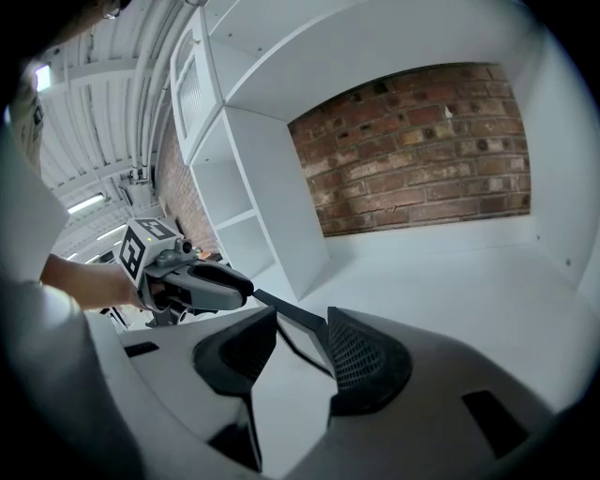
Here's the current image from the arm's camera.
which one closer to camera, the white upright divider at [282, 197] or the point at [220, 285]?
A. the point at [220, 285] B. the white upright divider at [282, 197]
A.
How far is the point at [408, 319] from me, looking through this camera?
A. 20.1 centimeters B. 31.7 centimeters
A.
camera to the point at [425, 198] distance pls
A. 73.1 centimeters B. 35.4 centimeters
B.
